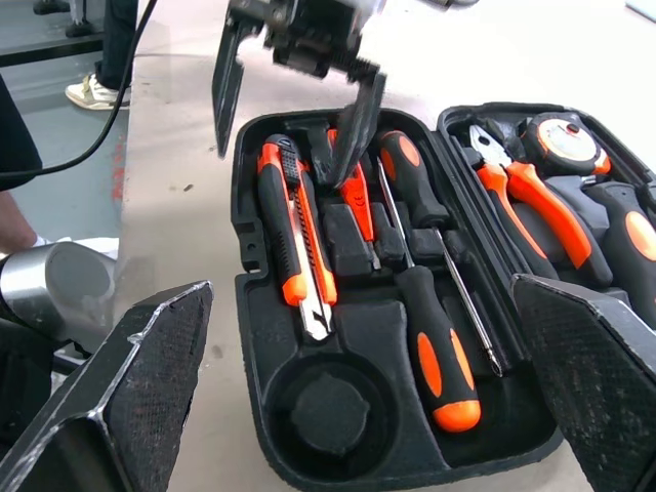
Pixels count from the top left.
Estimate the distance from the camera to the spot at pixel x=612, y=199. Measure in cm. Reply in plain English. From the viewpoint of this photo, the spot at pixel x=612, y=199 is 25.5 cm away.
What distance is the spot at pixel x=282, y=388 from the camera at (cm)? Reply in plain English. The spot at pixel x=282, y=388 appears at a camera distance of 18.0 cm.
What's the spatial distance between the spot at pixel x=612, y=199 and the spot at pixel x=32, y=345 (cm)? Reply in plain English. The real-world distance between the spot at pixel x=612, y=199 and the spot at pixel x=32, y=345 is approximately 41.8 cm.
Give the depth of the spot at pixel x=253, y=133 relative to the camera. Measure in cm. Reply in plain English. The spot at pixel x=253, y=133 sits 28.3 cm from the camera.
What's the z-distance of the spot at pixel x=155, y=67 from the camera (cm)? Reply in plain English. The spot at pixel x=155, y=67 appears at a camera distance of 37.3 cm.
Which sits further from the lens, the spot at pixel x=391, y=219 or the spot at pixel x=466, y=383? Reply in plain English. Seen from the camera, of the spot at pixel x=466, y=383 and the spot at pixel x=391, y=219 the further one is the spot at pixel x=391, y=219.
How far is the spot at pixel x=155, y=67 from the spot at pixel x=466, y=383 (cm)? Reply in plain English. The straight-line distance between the spot at pixel x=155, y=67 and the spot at pixel x=466, y=383 is 37.0 cm.
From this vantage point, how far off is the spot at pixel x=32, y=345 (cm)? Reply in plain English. The spot at pixel x=32, y=345 is at a depth of 30.1 cm.
